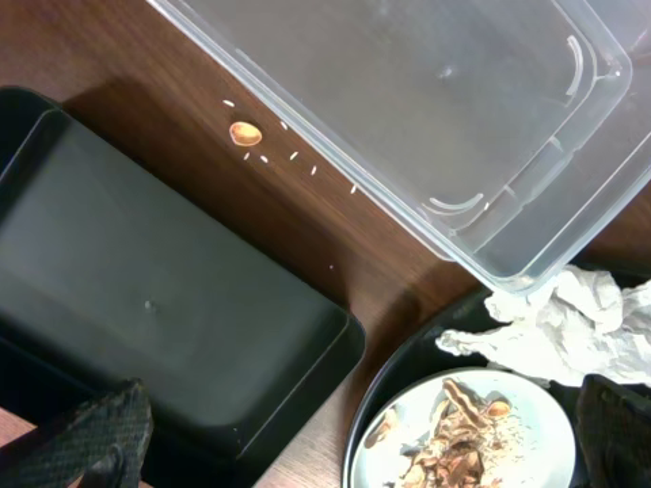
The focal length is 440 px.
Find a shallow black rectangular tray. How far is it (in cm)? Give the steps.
Location: (99, 289)
Edges: (32, 422), (189, 202)
Size in pixels = sqrt((189 - 32)^2 + (422 - 202)^2) = 270 px
True size ≈ 18.0 cm
Depth = focal length * true size / size in pixels = 440 * 18.0 / 270 = 29.3 cm
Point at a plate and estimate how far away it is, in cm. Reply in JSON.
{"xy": [545, 452], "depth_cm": 36.6}
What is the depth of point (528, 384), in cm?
34.3
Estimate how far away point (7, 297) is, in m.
0.307
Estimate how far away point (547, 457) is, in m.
0.367
